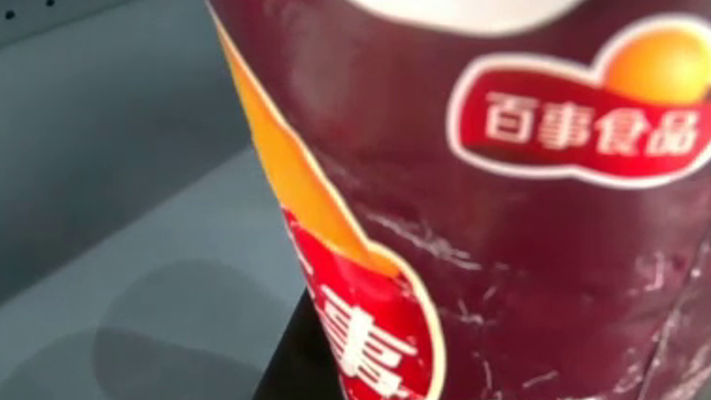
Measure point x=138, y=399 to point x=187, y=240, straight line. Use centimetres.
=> 8.2 cm
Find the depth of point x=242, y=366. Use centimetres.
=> 26.8 cm
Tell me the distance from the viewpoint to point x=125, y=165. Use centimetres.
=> 33.6 cm
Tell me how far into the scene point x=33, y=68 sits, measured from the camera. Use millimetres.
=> 373 mm
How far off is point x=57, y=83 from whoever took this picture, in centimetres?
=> 36.9 cm
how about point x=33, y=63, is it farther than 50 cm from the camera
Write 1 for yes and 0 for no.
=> 0
